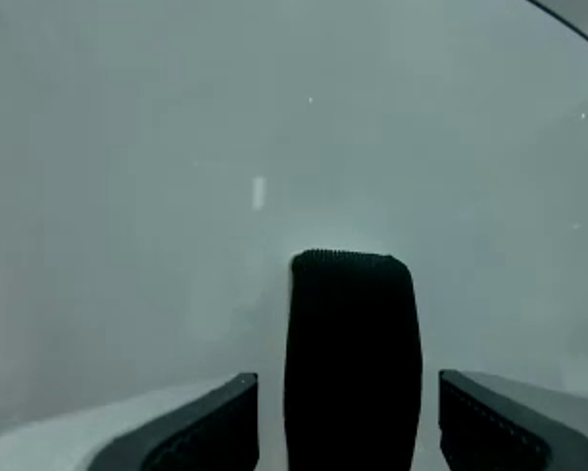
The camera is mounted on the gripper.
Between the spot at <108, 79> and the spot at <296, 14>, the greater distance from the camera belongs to the spot at <296, 14>.
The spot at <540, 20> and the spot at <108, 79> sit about 0.552 meters from each other.
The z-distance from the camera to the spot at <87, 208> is 0.137 meters.
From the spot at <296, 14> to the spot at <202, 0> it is 0.070 meters.
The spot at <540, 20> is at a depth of 0.281 meters.
